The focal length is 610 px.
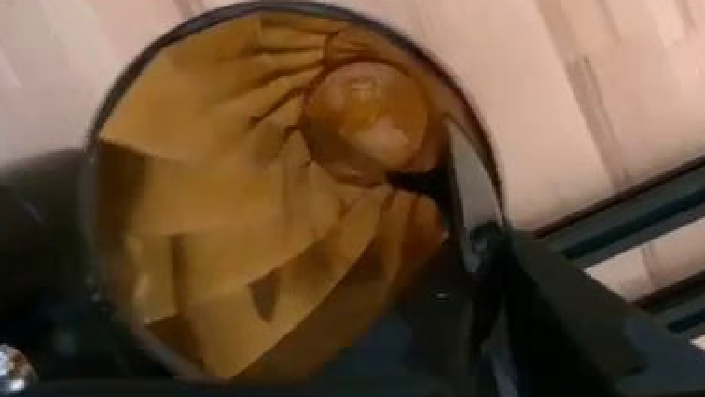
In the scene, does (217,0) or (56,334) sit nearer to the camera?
(56,334)

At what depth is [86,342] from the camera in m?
0.244

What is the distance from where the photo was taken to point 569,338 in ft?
0.238

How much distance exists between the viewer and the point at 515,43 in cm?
26.8

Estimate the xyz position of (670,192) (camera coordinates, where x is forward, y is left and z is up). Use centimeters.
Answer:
(25.8, -14.4, 0.2)

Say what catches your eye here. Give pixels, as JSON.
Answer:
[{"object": "thin metal spoon", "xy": [467, 191]}]

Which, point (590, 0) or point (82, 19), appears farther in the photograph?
point (82, 19)

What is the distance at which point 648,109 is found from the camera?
0.267 m

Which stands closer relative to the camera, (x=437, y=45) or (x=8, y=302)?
(x=8, y=302)

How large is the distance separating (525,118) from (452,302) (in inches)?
8.58

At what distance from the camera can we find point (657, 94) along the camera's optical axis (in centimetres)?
26.5

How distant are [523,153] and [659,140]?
0.215ft

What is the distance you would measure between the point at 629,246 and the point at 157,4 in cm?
24.5

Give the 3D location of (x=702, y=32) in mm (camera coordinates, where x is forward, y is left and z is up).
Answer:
(255, -161, 76)

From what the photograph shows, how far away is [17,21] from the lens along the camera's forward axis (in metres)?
0.294

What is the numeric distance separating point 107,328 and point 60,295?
2.2 cm

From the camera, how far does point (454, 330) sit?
0.225 ft

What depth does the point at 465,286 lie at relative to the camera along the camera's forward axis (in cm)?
8.1
